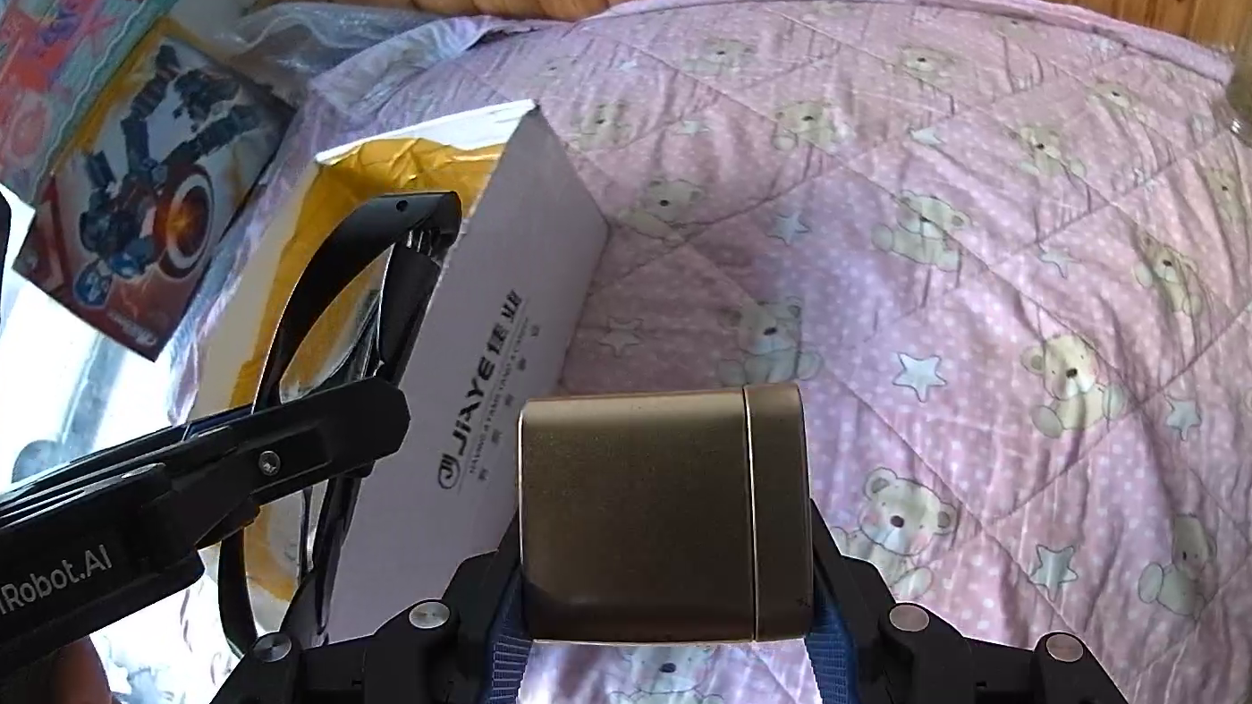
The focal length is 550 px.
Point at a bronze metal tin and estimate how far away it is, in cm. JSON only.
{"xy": [663, 517], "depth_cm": 9.1}
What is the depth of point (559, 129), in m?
0.462
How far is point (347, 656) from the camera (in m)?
0.068
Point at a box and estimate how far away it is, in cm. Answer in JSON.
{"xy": [493, 383], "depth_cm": 27.2}
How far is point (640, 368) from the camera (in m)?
0.325
